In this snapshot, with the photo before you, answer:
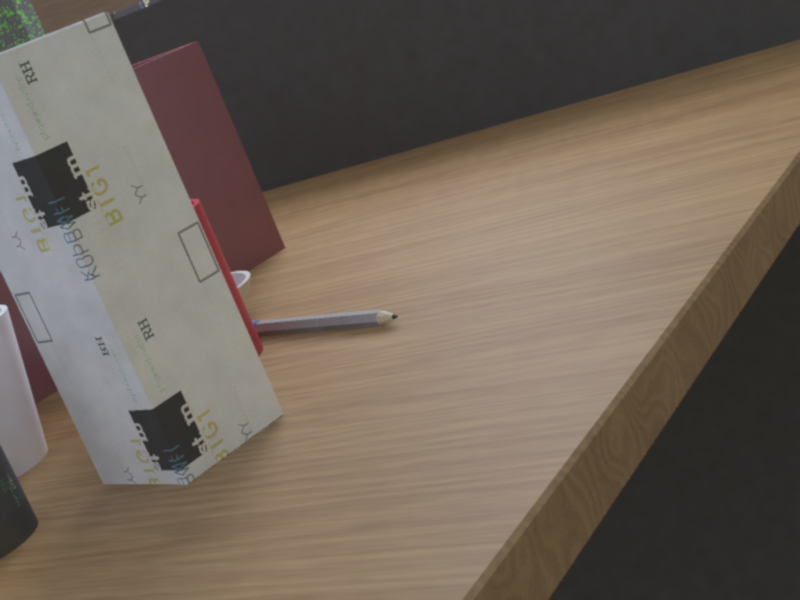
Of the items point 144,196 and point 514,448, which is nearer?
point 514,448

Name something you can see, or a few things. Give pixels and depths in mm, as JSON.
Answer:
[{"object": "pencil", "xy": [324, 322], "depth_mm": 788}]

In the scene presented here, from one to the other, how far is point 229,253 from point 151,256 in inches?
15.77

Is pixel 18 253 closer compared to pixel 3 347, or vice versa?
pixel 18 253

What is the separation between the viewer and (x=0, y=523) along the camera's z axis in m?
0.637

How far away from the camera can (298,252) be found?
1037 millimetres

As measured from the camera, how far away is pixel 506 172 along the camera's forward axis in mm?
1023

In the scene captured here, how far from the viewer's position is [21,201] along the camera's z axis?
0.615 m

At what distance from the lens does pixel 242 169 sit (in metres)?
1.049

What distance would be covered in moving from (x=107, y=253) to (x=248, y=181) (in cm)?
44.3

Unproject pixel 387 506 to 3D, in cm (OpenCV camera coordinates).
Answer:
(-0.5, 7.8, 52.4)

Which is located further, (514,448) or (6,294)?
(6,294)

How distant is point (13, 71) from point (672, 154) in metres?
0.445

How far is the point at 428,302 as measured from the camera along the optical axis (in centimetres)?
77.0

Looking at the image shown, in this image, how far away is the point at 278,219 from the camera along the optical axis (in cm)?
120.5

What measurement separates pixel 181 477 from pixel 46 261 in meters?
0.115

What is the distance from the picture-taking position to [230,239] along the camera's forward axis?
1033 millimetres

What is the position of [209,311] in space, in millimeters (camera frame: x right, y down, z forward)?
(-90, 5, 651)
